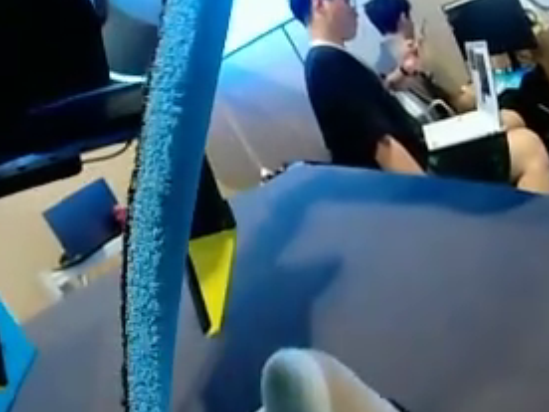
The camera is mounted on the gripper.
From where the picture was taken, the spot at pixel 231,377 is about 0.3 m away.
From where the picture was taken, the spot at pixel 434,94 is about 1.7 m away.
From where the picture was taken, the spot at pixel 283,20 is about 1.7 m away.
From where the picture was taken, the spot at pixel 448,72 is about 1.8 m away.
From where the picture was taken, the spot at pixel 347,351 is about 0.3 m away.
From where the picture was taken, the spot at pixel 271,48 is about 1.9 m away.
